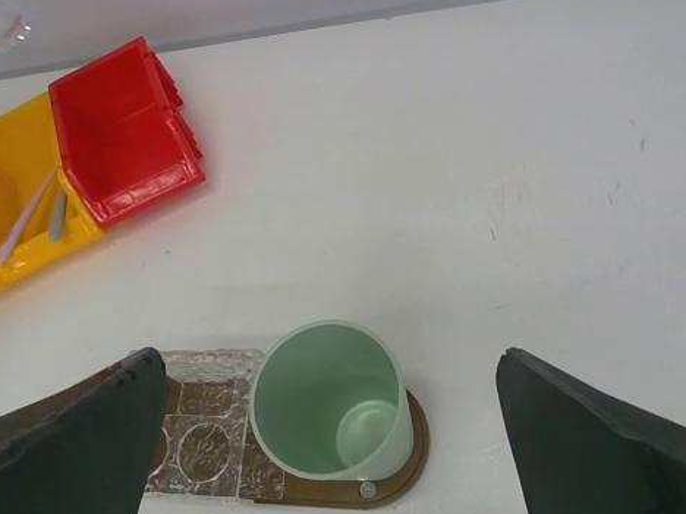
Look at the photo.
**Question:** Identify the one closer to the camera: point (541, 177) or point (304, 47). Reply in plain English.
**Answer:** Point (541, 177) is closest.

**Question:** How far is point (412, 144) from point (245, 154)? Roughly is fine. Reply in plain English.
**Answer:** I get 0.18 m.

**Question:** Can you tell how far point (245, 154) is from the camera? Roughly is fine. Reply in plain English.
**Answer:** Close to 0.62 m.

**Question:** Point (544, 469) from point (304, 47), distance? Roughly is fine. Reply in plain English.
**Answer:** 0.63 m or so.

